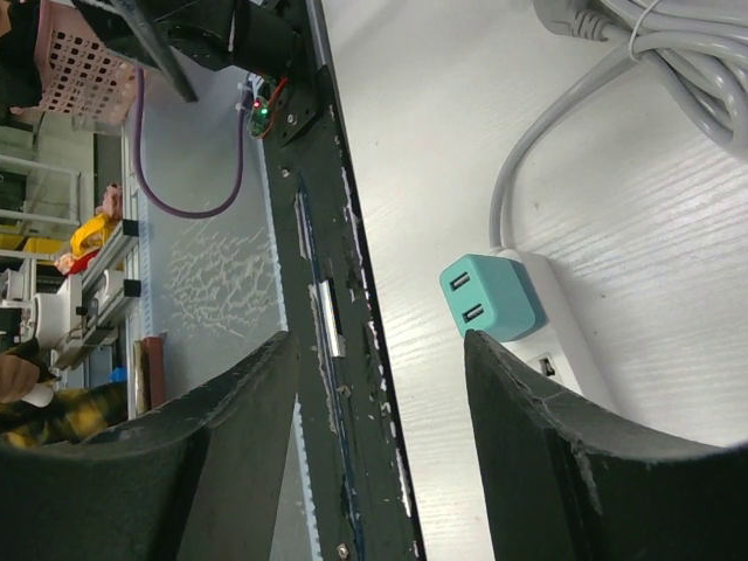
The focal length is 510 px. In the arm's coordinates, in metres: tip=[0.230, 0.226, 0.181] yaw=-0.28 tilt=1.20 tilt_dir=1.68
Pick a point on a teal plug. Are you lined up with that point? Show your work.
Teal plug: at (487, 289)
Spot straight below the gripper: (609, 347)
Offset right in the picture ≈ -0.027 m
Offset up in the picture ≈ 0.028 m
Picture right, in the arm's axes = (cos(yaw), sin(yaw)) = (cos(-0.28), sin(-0.28)) = (0.961, -0.276)
Picture up, in the arm's axes = (-sin(yaw), cos(yaw)) = (0.276, 0.961)
Move = offset right × picture right + offset up × picture up = -0.027 × (0.961, -0.276) + 0.028 × (0.276, 0.961) = (-0.018, 0.034) m
New position = tip + move = (0.230, 0.226) + (-0.018, 0.034) = (0.212, 0.260) m
Length of the move = √((-0.018)² + 0.034²) = 0.038 m
Lined up (within 0.02 m)? 0.038 ≥ 0.02, so no
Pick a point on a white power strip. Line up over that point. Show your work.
White power strip: at (553, 351)
Spot straight below the gripper: (609, 347)
Offset right in the picture ≈ -0.017 m
Offset up in the picture ≈ -0.002 m
Picture right, in the arm's axes = (cos(yaw), sin(yaw)) = (cos(-0.28), sin(-0.28)) = (0.961, -0.276)
Picture up, in the arm's axes = (-sin(yaw), cos(yaw)) = (0.276, 0.961)
Move = offset right × picture right + offset up × picture up = -0.017 × (0.961, -0.276) + (-0.002) × (0.276, 0.961) = (-0.017, 0.003) m
New position = tip + move = (0.230, 0.226) + (-0.017, 0.003) = (0.213, 0.229) m
Length of the move = √((-0.017)² + 0.003²) = 0.017 m
Lined up already (within 0.02 m)? 0.017 < 0.02, so yes
